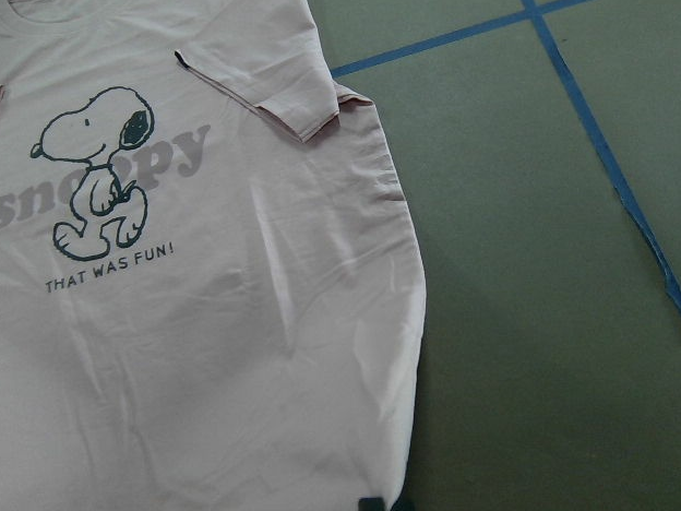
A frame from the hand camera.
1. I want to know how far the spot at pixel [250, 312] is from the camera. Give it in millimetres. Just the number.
373
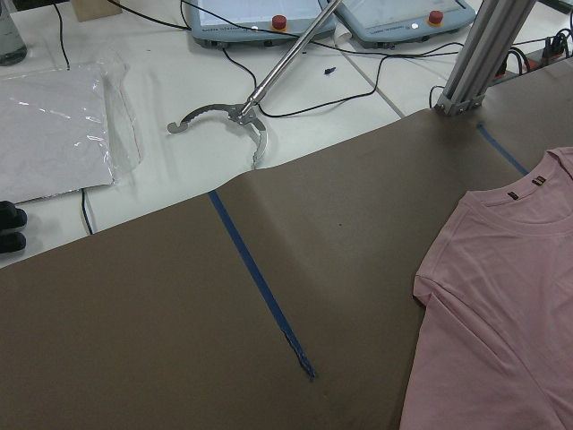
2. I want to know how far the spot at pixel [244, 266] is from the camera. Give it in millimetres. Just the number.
468
